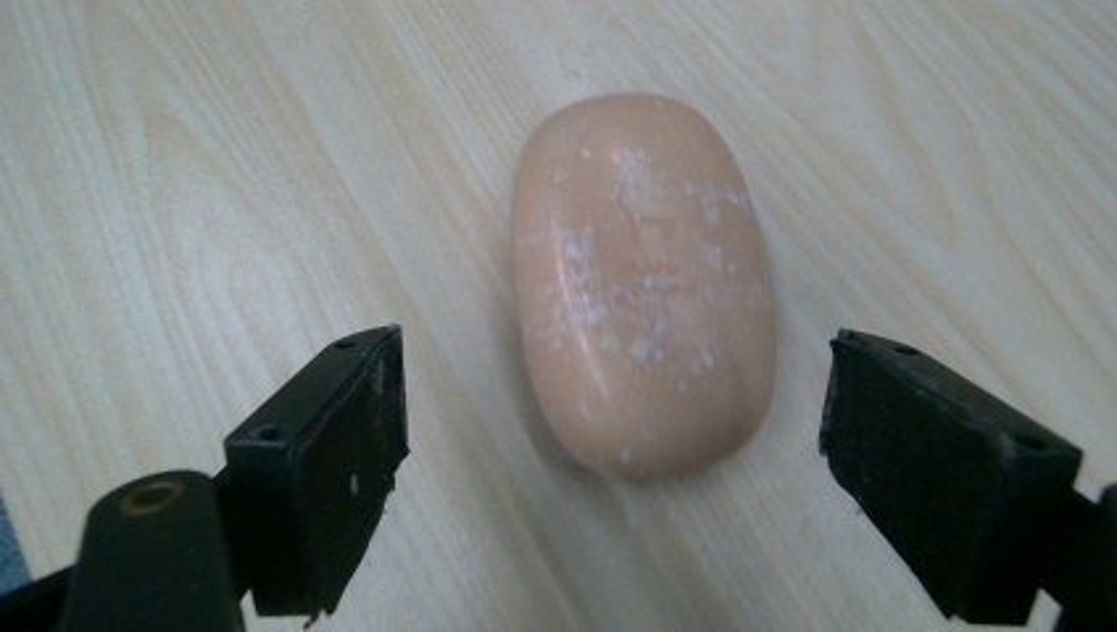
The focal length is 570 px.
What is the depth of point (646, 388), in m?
0.12
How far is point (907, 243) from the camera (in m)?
0.15
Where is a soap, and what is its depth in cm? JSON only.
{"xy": [641, 280], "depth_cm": 12.4}
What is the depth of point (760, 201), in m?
0.15
